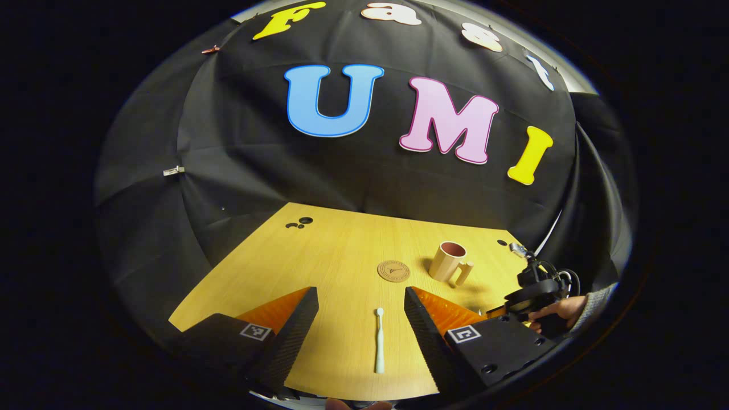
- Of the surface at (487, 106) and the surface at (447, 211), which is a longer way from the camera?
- The surface at (447, 211)
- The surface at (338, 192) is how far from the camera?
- 71.7 centimeters
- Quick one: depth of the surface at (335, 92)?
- 47.3 centimeters
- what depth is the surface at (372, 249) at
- 56.4 centimeters
